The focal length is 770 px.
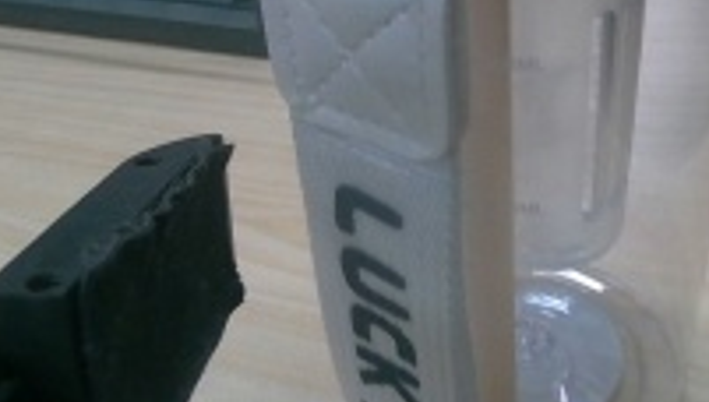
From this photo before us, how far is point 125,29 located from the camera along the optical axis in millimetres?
356

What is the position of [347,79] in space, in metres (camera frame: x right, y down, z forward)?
(-0.001, -0.015, 0.092)

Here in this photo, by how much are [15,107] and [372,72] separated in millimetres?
273

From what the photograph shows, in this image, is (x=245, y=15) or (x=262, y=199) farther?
(x=245, y=15)

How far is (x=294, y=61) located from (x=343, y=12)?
0.044 ft

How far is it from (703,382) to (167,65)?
0.822 ft

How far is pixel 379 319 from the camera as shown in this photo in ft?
0.386

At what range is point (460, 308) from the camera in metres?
0.106

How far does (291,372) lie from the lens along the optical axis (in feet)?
0.655

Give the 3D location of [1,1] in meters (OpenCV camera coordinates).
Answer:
(-0.168, -0.097, 0.381)

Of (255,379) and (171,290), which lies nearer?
(171,290)

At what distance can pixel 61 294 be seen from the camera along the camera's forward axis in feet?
0.220

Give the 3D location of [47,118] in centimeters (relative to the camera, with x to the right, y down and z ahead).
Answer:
(-11.9, -3.3, 31.4)

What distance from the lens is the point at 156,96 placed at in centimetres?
31.8

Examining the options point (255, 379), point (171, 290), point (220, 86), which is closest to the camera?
point (171, 290)

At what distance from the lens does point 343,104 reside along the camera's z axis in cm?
9.6

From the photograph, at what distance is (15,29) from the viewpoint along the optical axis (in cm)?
38.5

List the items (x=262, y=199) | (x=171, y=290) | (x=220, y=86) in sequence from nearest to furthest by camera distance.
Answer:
(x=171, y=290), (x=262, y=199), (x=220, y=86)

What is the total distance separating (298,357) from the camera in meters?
0.203

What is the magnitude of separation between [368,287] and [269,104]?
19.8cm

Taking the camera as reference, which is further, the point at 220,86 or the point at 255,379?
the point at 220,86
